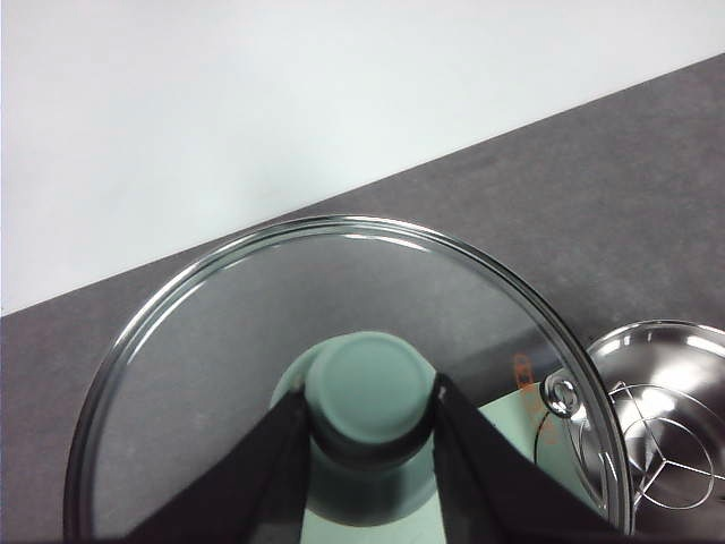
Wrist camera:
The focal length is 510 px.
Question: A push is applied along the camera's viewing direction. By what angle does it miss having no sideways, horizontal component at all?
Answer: 34°.

